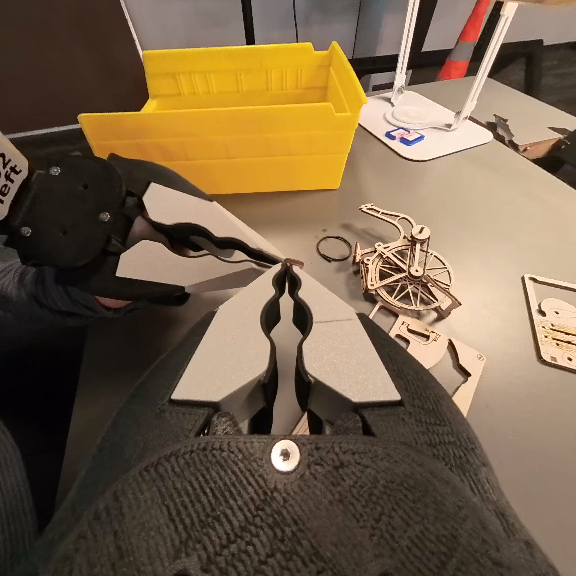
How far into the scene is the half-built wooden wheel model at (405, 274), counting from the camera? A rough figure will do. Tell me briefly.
Looking through the camera, the half-built wooden wheel model at (405, 274) is about 0.22 metres away.
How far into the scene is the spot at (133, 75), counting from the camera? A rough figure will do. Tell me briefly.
Looking through the camera, the spot at (133, 75) is about 1.87 metres away.
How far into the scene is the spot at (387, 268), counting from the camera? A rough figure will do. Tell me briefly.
Looking through the camera, the spot at (387, 268) is about 0.24 metres away.
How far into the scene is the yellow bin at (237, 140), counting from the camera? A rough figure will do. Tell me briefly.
Looking through the camera, the yellow bin at (237, 140) is about 0.26 metres away.
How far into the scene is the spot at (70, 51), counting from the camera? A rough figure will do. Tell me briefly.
Looking through the camera, the spot at (70, 51) is about 1.70 metres away.
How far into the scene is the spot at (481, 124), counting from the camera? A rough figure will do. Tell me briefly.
Looking through the camera, the spot at (481, 124) is about 0.41 metres away.
